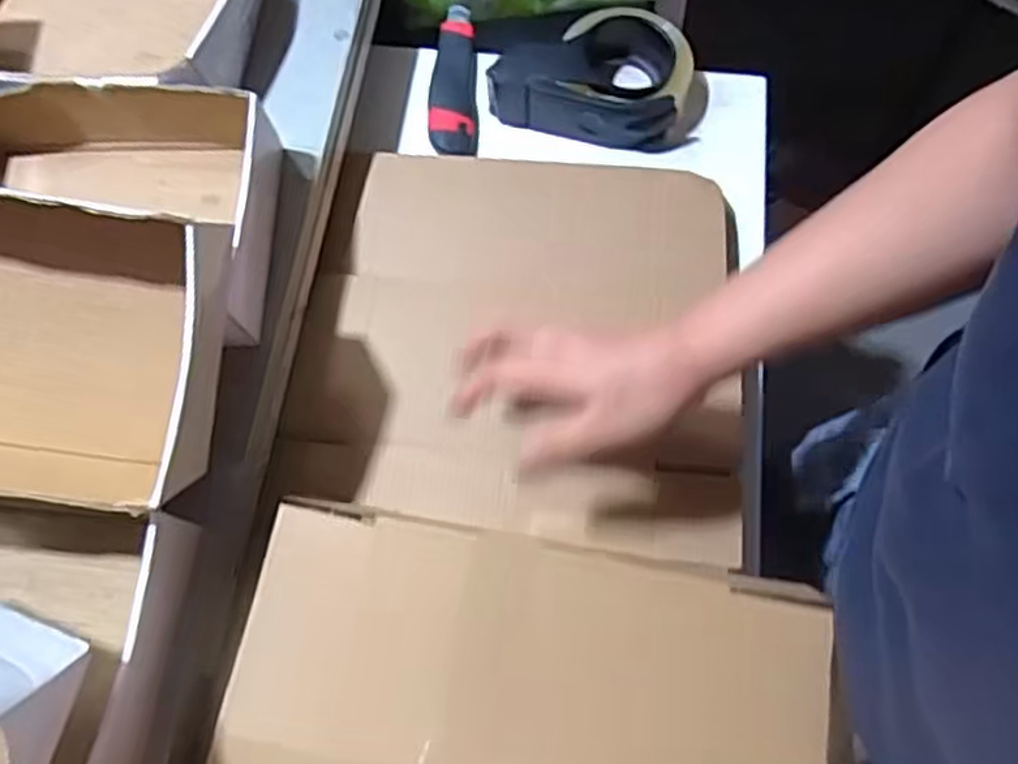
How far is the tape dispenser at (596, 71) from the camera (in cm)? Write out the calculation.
Endpoints: (487, 81), (703, 81)
Real size ≈ 18.5 cm
Size in pixels = 703 - 487 = 216 px
Focal length ≈ 870 px
Depth = focal length × real size / size in pixels = 870 × 18.5 / 216 = 74.5 cm
